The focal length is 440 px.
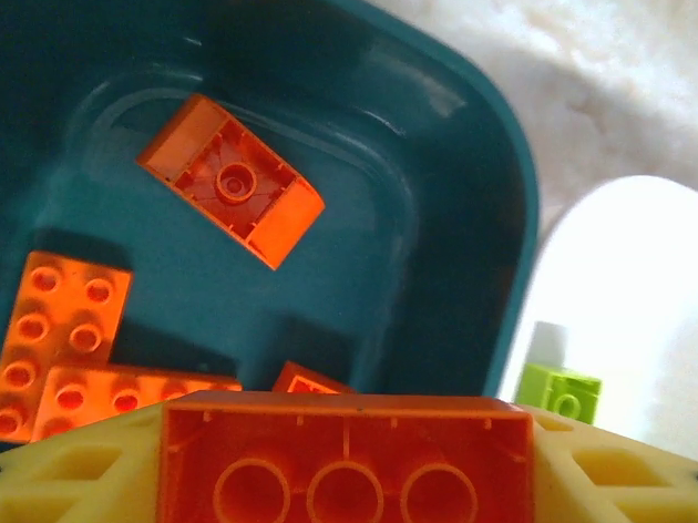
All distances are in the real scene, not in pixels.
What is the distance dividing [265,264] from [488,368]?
0.091 m

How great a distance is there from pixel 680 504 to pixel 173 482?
76mm

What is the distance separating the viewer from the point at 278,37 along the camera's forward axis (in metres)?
0.130

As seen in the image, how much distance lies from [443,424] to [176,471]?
4.7 cm

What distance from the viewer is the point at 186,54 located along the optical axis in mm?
145

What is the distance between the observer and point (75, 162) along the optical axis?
14.9cm

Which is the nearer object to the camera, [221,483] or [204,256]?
[221,483]

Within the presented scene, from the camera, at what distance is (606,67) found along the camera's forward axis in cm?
22.3

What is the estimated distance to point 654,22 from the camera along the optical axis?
0.231 meters

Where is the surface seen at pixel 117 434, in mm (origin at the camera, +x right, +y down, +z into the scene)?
(-40, 30, 73)

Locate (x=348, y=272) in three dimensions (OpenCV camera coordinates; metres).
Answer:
(0.000, 0.004, 0.183)

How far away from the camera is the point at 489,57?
20.2 centimetres

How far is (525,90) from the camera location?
0.209 m

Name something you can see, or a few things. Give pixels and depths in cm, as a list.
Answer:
- teal tray (472,163): 14.7 cm

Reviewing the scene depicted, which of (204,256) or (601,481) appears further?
(204,256)

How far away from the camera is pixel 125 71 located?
146mm

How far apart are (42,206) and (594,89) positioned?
250mm
